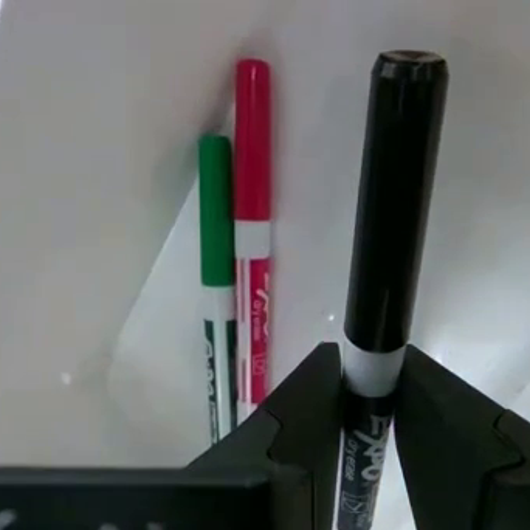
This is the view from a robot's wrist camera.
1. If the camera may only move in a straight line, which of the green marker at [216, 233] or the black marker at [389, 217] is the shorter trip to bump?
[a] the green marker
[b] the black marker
b
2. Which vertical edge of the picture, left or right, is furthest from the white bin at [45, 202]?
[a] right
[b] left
a
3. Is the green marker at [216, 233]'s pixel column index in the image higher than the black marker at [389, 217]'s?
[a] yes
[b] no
b
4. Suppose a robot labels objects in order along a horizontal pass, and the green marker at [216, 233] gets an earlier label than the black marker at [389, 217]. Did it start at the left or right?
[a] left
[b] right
a
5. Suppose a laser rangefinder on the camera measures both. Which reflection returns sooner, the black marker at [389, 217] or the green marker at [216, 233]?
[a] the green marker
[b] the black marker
b
